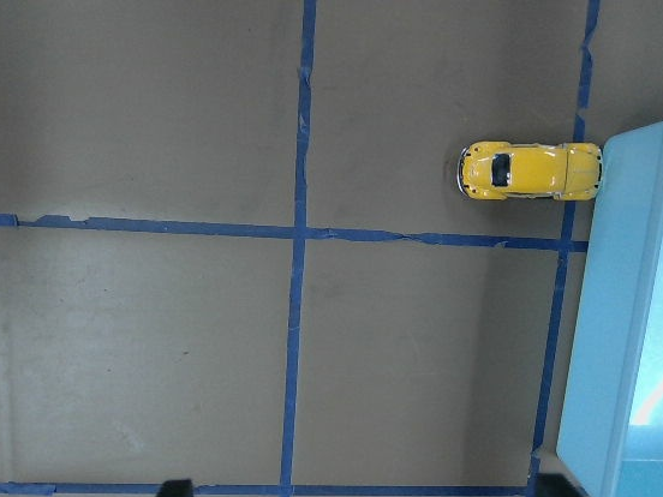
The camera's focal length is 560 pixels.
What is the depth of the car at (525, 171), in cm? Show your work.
True span ~ 11.7 cm
Opposite edges: (458, 171), (601, 171)
Apparent span = 601 - 458 = 143 px
Depth = focal length * true span / apparent span = 560 * 11.7 / 143 = 45.8 cm
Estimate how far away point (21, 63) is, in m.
0.437
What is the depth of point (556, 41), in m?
0.469
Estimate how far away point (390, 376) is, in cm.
51.0
